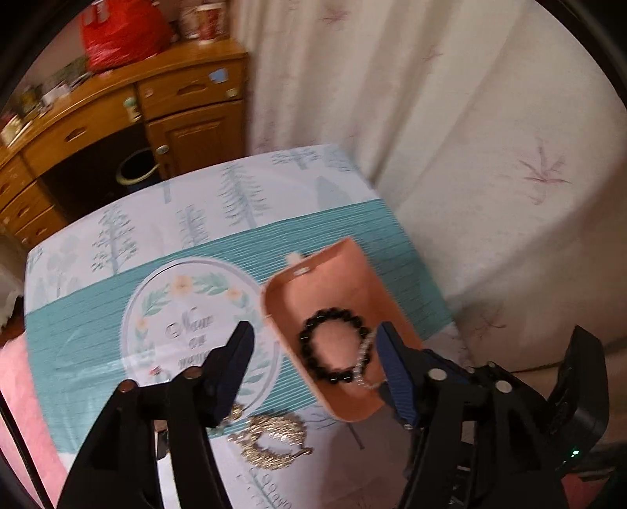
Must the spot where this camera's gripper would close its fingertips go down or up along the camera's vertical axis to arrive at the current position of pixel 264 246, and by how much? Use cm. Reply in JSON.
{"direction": "up", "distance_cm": 5.9}

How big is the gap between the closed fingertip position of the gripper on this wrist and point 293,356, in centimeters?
9.8

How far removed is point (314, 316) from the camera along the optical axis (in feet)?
0.890

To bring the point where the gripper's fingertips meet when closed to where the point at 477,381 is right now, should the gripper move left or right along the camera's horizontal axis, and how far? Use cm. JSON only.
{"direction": "right", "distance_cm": 12.8}

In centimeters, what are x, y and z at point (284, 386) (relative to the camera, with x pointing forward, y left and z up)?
(24.1, 3.1, -13.3)

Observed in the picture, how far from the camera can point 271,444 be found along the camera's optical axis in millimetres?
209

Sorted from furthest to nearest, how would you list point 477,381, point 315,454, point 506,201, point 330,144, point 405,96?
point 330,144 → point 405,96 → point 315,454 → point 506,201 → point 477,381

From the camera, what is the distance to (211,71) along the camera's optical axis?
486 millimetres

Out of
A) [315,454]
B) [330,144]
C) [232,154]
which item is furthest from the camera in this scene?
[232,154]

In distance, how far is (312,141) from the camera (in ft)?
1.671

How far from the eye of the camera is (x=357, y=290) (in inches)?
11.94

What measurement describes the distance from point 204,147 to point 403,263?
0.779 m

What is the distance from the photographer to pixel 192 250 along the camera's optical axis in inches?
11.12

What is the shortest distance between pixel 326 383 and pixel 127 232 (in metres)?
0.334

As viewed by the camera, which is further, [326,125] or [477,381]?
[326,125]

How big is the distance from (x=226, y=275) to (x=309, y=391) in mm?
167

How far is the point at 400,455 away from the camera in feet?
0.728

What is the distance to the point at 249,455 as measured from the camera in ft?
0.649

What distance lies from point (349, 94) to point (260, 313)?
39.8cm

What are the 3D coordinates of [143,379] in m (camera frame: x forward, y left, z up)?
(0.205, 0.195, -0.131)

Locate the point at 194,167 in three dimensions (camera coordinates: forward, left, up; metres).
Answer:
(0.788, 0.450, 0.375)

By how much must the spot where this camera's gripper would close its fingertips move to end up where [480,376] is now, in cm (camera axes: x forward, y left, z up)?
(1.0, -13.3, -5.3)

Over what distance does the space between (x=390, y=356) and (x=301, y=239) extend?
9.56 inches

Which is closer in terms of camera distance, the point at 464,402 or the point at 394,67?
the point at 464,402

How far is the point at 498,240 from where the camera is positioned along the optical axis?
214 mm

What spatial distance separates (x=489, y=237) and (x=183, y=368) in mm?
379

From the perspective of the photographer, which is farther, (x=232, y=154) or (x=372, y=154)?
(x=232, y=154)
